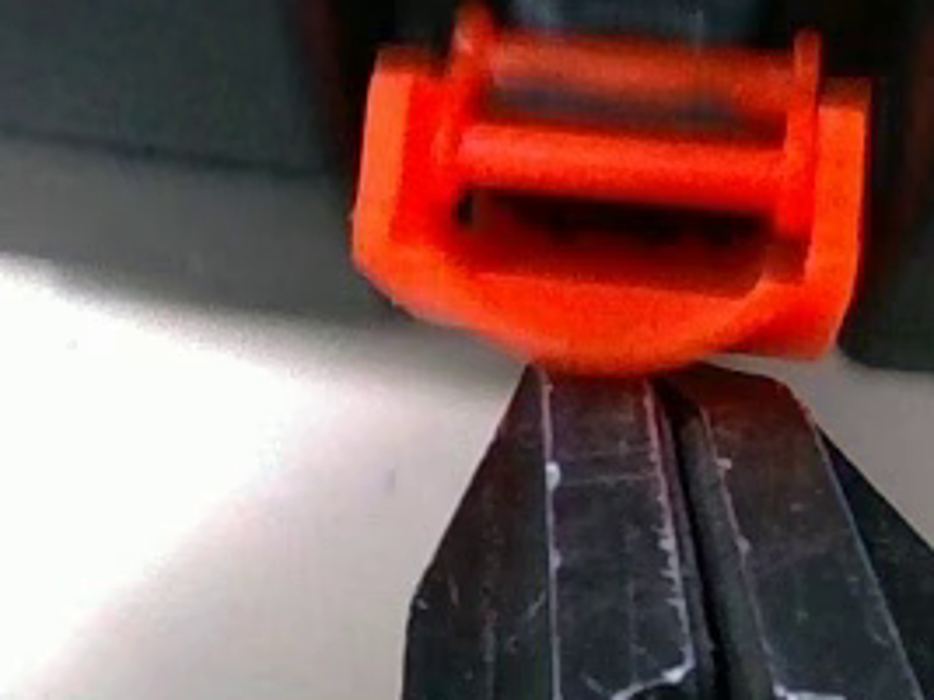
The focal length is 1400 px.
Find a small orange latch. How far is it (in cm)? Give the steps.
Position in the image: (599, 201)
Edges: (361, 176), (863, 218)
Size in pixels = sqrt((863 - 361)^2 + (218 - 176)^2) = 504 px
Physical size ≈ 2.8 cm
Depth = focal length * physical size / size in pixels = 1400 * 2.8 / 504 = 7.8 cm
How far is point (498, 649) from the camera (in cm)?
6.4
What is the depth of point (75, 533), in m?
0.12
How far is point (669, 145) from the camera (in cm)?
7.9
